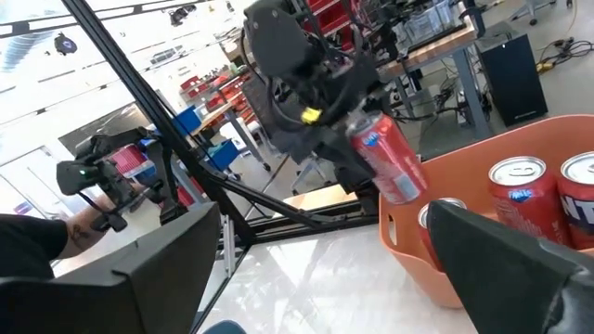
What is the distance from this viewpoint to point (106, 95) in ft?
13.956

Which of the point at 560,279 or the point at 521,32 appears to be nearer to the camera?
the point at 560,279

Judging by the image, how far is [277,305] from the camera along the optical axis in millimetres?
566

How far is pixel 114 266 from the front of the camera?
0.061 meters

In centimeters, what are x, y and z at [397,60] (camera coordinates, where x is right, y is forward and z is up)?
(56.2, 166.6, 58.3)

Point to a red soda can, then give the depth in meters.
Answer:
(388, 162), 0.352 meters

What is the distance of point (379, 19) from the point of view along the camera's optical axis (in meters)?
1.840

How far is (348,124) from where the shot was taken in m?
0.367

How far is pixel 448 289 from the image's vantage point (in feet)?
1.151

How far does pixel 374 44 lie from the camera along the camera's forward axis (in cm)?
183.0

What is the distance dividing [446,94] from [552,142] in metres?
2.344

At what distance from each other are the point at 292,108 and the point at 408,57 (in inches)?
57.77

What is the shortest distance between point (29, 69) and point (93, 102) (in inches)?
28.80

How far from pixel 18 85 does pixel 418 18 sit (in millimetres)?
4415

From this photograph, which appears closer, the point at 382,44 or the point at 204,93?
the point at 382,44

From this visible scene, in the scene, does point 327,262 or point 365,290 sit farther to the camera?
point 327,262

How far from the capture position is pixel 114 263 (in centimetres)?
6.2

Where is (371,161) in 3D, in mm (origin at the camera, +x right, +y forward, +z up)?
(89, 358, 5)

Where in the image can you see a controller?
[117,188]
